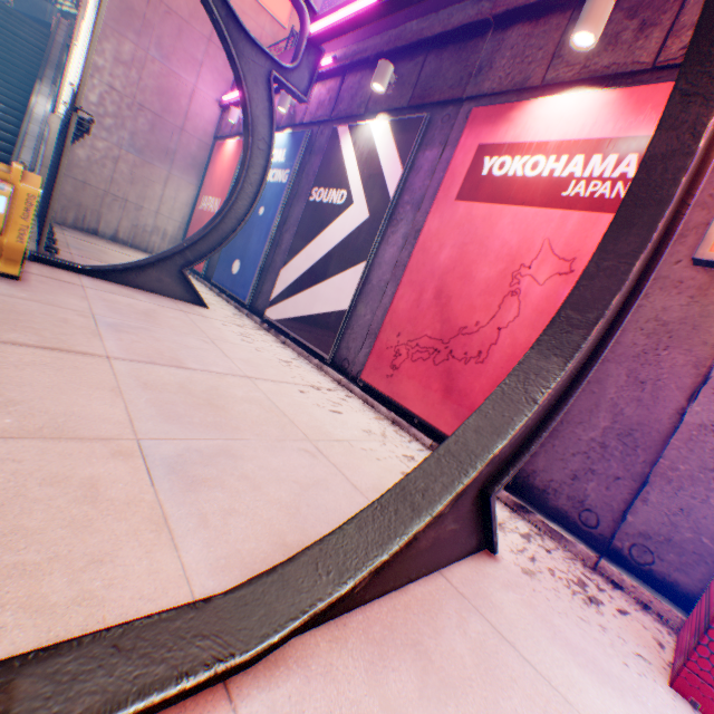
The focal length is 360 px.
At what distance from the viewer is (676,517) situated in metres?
3.07

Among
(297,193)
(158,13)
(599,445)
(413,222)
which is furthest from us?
(158,13)

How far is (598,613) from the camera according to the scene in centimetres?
266

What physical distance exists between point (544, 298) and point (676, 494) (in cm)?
216

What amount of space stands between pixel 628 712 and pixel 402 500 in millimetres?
1634

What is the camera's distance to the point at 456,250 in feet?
16.1

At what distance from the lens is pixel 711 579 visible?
271 cm

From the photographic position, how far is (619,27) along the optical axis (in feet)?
13.2

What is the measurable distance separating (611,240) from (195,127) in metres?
14.7

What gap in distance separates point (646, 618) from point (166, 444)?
3957mm

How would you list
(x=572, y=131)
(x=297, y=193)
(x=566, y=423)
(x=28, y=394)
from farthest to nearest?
(x=297, y=193) > (x=572, y=131) > (x=566, y=423) > (x=28, y=394)

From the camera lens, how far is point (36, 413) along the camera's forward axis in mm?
2305

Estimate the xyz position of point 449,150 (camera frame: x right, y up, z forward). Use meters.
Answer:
(1.41, 3.18, 5.48)

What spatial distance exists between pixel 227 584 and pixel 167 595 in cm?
26

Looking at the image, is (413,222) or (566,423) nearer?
(566,423)

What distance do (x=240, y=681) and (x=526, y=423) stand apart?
187 centimetres

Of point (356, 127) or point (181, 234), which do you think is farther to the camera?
point (181, 234)

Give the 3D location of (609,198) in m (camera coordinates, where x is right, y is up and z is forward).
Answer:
(2.63, 1.66, 3.72)

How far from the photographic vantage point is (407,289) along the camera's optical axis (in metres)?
5.40

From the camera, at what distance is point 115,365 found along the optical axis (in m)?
3.41

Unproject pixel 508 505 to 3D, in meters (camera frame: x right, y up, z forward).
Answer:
(1.65, -1.62, 3.89)

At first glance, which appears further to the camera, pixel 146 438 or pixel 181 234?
pixel 181 234

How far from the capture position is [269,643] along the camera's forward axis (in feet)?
4.40
